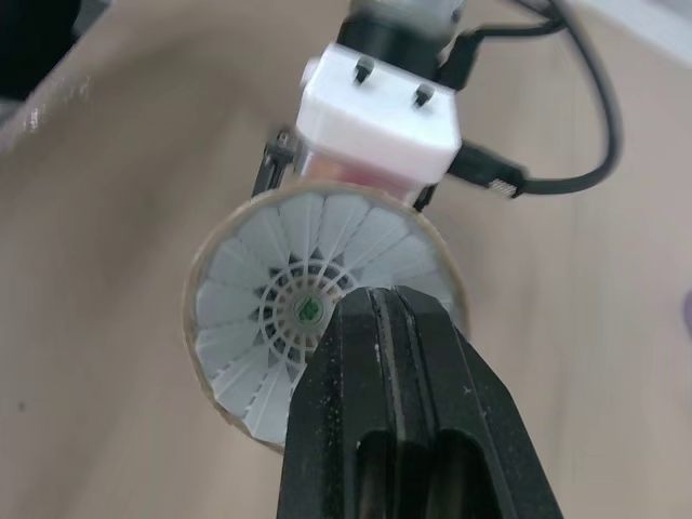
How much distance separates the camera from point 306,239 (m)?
0.108

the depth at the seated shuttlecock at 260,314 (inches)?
4.3

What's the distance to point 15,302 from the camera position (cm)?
19.3

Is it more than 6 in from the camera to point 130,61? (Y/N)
Y

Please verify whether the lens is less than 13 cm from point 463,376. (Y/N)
Y

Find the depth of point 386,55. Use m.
0.165

